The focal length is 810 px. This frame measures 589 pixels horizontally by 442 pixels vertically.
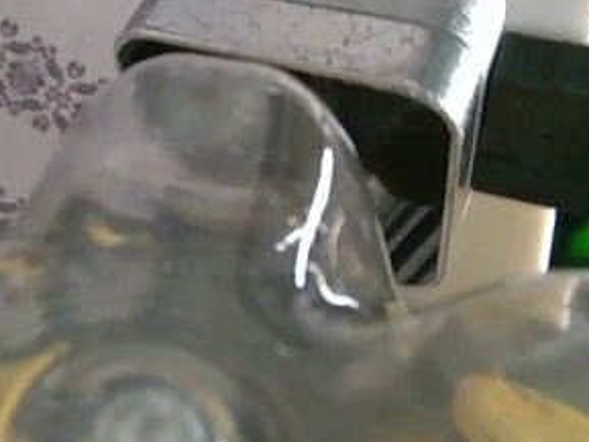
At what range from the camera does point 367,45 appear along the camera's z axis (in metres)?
0.097

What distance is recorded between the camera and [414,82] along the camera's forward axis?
3.74 inches

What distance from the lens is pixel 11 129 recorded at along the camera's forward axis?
0.616 m

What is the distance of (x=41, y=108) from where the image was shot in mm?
609

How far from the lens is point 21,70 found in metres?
0.590

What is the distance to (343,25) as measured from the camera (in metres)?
0.099

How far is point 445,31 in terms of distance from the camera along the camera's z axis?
98mm

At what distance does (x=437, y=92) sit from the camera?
0.314ft
